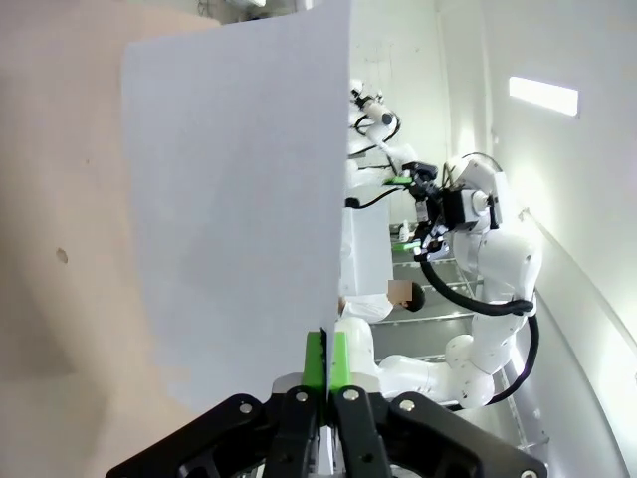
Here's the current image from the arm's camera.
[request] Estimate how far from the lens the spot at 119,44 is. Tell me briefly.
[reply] The spot at 119,44 has a depth from the camera of 0.332 m.
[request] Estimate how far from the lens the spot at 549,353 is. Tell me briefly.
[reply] The spot at 549,353 has a depth from the camera of 2.665 m.
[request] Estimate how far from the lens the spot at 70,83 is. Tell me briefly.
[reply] The spot at 70,83 has a depth from the camera of 0.261 m.
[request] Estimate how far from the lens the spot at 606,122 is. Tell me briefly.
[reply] The spot at 606,122 has a depth from the camera of 1.756 m.
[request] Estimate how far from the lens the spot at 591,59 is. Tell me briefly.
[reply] The spot at 591,59 has a depth from the camera of 1.731 m.
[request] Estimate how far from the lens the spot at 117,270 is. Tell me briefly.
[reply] The spot at 117,270 has a depth from the camera of 0.340 m.
